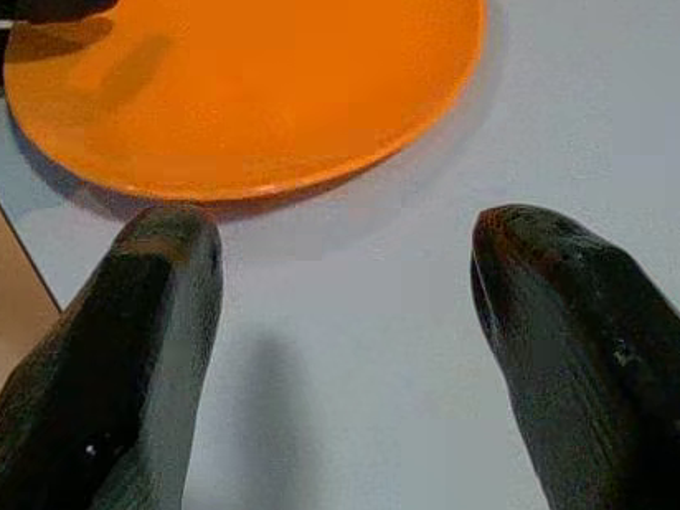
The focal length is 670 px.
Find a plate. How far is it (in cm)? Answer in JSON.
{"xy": [261, 50], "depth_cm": 32.4}
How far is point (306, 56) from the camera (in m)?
0.314
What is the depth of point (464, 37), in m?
0.291
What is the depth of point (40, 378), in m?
0.063
